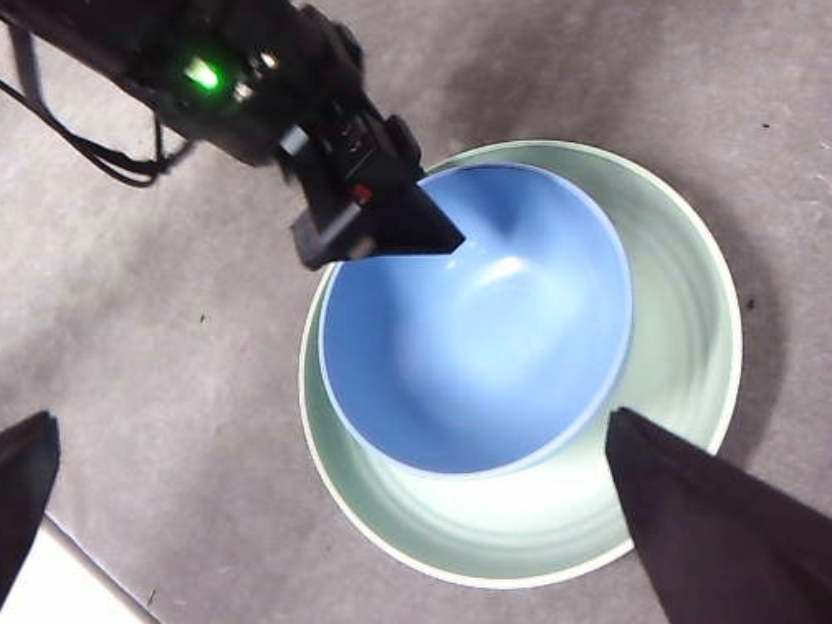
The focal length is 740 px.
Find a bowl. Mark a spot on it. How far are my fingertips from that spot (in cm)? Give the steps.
Where the fingertips would meet: pixel (338, 433), depth ≈ 12.3 cm
Bowl: pixel (468, 360), depth ≈ 34.9 cm
Forward = object depth - fingertip depth = 34.9 - 12.3 = 22.6 cm
Right of the fingertips ≈ 6.3 cm
Down from the fingertips ≈ 2.0 cm
Distance = √(forward² + right² + down²) = √(22.6² + 6.3² + 2.0²) = 23.5 cm
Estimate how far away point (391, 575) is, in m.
0.339
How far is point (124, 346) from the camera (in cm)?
49.2
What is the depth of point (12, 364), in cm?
55.1
